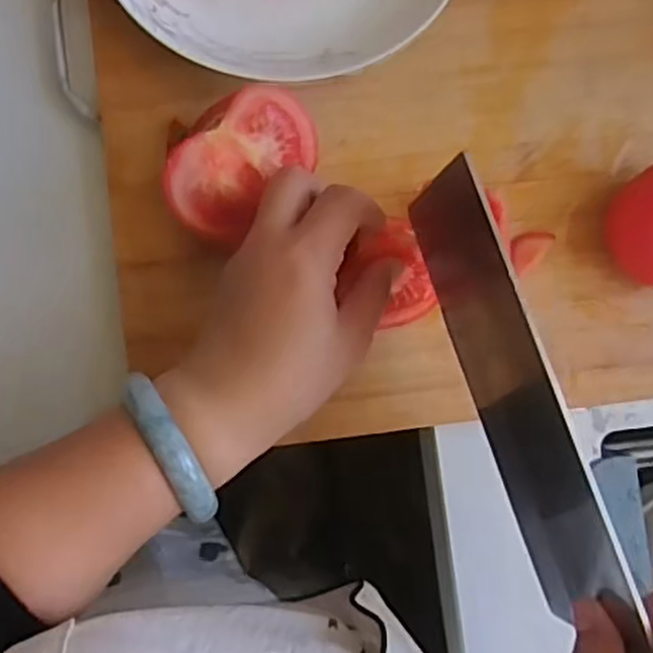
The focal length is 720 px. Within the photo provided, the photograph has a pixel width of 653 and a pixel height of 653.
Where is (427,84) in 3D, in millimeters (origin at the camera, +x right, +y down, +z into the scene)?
(56, -137, 402)

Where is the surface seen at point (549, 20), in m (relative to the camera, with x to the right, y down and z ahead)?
(0.127, -0.177, 0.416)

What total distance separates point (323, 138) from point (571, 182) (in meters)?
0.144

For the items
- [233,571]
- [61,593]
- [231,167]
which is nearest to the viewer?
[61,593]

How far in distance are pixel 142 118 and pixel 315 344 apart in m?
0.172

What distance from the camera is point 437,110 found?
40.3 cm

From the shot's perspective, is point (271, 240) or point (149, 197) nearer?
point (271, 240)

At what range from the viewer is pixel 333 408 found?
399 millimetres

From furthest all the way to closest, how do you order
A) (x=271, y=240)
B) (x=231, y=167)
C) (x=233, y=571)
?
(x=233, y=571) → (x=231, y=167) → (x=271, y=240)

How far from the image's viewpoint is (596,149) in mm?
423

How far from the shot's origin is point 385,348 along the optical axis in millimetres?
404

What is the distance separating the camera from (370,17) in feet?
1.253

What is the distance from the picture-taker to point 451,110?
405 mm

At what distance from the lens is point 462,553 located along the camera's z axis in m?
0.424

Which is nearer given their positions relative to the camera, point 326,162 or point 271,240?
point 271,240

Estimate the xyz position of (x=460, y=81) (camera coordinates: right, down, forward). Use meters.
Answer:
(0.074, -0.139, 0.406)

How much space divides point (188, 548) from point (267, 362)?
0.244 meters

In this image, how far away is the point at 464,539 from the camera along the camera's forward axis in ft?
1.388

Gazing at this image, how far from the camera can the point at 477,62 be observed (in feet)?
1.342

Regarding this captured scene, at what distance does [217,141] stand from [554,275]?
0.198 meters

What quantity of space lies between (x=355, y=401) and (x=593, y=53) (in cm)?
24.2

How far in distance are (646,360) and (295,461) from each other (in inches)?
33.18

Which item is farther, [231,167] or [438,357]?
[438,357]
